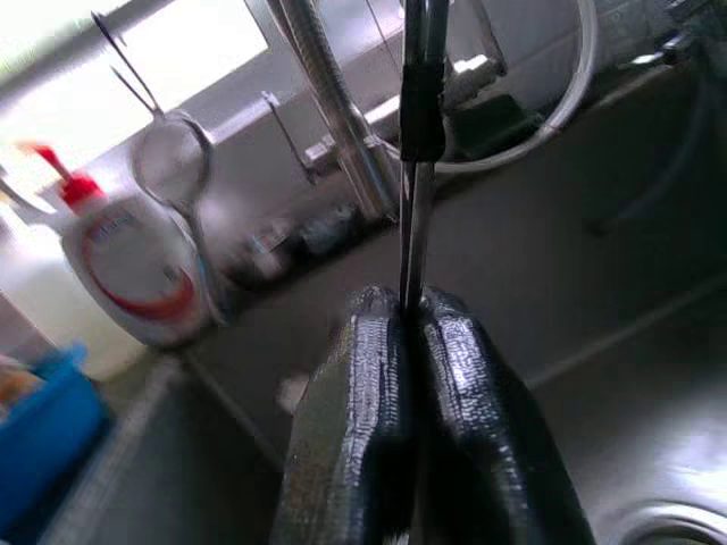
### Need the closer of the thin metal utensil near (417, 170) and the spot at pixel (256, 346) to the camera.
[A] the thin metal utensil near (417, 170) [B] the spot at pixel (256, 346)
A

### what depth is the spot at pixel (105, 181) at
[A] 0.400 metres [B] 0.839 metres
A

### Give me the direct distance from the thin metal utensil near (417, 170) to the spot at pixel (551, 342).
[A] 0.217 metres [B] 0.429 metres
B

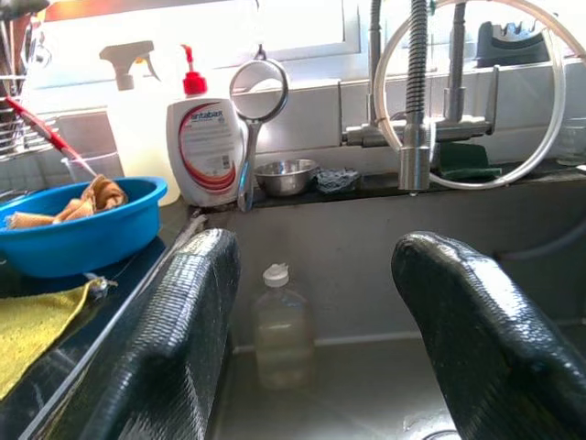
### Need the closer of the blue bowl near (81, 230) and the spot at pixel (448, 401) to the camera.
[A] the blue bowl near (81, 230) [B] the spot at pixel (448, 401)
B

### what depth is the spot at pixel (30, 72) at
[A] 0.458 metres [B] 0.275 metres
A

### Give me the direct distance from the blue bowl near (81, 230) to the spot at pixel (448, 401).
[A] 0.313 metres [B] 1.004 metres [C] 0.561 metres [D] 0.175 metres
A

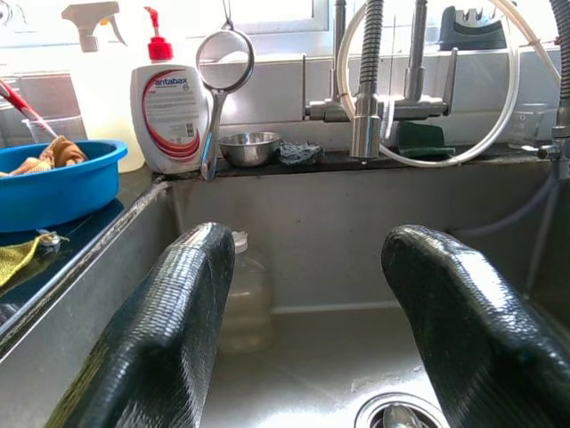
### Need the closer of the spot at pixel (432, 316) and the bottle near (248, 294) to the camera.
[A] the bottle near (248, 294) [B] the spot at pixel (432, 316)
B

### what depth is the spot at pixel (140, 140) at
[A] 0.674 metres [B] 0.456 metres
B

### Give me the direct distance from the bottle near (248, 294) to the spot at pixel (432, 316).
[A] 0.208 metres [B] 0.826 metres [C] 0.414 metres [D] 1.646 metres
C

